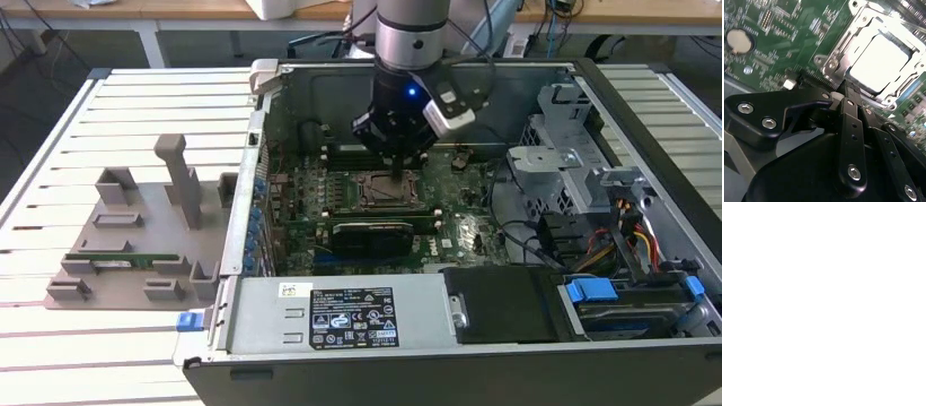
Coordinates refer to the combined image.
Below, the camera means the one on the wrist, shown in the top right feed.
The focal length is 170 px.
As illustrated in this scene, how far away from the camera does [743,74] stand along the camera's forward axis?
0.560 ft

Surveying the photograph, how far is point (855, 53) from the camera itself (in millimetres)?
147

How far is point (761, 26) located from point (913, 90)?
0.524ft

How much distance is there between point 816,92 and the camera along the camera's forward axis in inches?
4.48

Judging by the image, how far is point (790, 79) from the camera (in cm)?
15.3

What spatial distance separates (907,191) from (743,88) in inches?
6.53

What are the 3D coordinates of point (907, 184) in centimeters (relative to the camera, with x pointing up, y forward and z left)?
(-3.5, 6.8, -3.5)

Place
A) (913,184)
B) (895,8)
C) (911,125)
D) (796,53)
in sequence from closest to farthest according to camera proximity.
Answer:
1. (913,184)
2. (895,8)
3. (796,53)
4. (911,125)

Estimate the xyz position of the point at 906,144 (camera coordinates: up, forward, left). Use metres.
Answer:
(-0.029, 0.105, -0.053)

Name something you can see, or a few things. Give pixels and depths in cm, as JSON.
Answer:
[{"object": "metal-framed motherboard socket", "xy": [829, 63], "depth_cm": 15.5}, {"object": "coin battery", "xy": [739, 40], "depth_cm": 14.8}, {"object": "cpu", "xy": [880, 63], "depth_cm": 14.9}]

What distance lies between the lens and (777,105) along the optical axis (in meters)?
0.087

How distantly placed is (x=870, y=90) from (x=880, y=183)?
10.7cm

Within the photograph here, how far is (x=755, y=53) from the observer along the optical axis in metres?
0.160

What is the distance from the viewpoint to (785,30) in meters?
0.148

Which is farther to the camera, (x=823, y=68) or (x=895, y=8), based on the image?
(x=823, y=68)

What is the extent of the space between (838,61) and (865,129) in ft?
0.236

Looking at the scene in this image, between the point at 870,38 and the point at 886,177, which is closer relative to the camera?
the point at 886,177

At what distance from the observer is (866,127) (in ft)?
0.353
